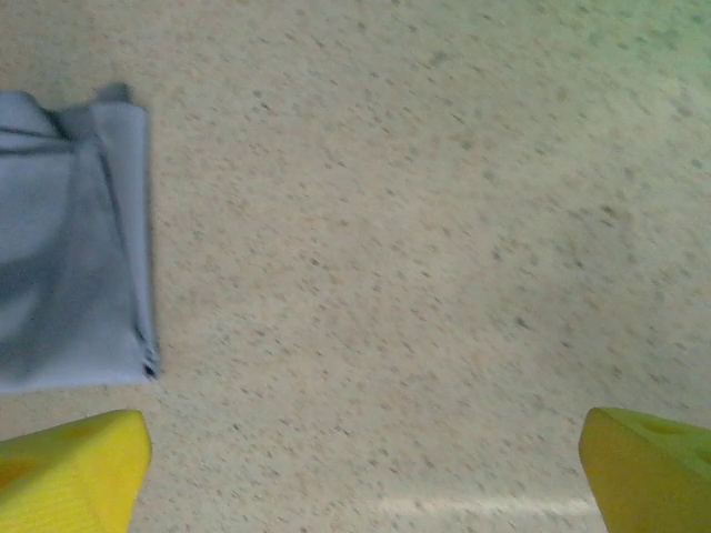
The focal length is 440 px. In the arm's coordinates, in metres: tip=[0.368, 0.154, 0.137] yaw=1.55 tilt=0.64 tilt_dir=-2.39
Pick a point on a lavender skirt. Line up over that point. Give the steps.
Lavender skirt: at (67, 289)
Spot straight below the gripper: (485, 340)
Error right in the picture ≈ -0.295 m
Error up in the picture ≈ 0.020 m
Picture right, in the arm's axes = (cos(yaw), sin(yaw)) = (cos(1.55), sin(1.55)) = (0.021, 1.000)
Picture up, in the arm's axes = (-sin(yaw), cos(yaw)) = (-1.000, 0.021)
Move = error right × picture right + error up × picture up = -0.295 × (0.021, 1.000) + 0.020 × (-1.000, 0.021) = (-0.026, -0.295) m
New position = tip + move = (0.368, 0.154) + (-0.026, -0.295) = (0.342, -0.141) m
Length of the move = √((-0.026)² + (-0.295)²) = 0.296 m
Lined up already (within 0.02 m)? 0.296 ≥ 0.02, so no
